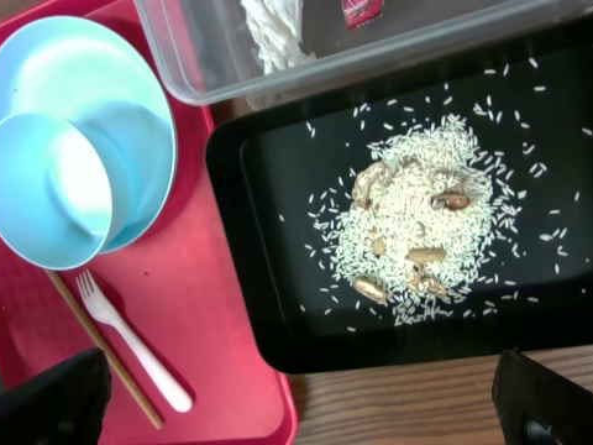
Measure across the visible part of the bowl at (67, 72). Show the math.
Actual span ≈ 17.3 cm
Opposite edges: (1, 45), (167, 193)
Apparent span = √((167 - 1)² + (193 - 45)²) = 222 px
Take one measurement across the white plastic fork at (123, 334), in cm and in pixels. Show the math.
Actual span ≈ 15.6 cm
Opposite edges: (77, 277), (184, 410)
Apparent span = √((184 - 77)² + (410 - 277)²) = 171 px
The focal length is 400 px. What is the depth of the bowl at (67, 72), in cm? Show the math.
Depth = focal length × actual span / apparent span = 400 × 17.3 / 222 = 31.2 cm
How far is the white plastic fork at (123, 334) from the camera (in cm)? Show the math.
Depth = focal length × actual span / apparent span = 400 × 15.6 / 171 = 36.5 cm
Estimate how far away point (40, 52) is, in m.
0.314
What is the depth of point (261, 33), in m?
0.254
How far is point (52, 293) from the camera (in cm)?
37.7
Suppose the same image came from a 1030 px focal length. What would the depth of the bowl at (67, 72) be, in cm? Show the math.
Depth = focal length × actual span / apparent span = 1030 × 17.3 / 222 = 80.3 cm
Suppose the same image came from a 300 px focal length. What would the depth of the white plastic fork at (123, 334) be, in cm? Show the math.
Depth = focal length × actual span / apparent span = 300 × 15.6 / 171 = 27.4 cm
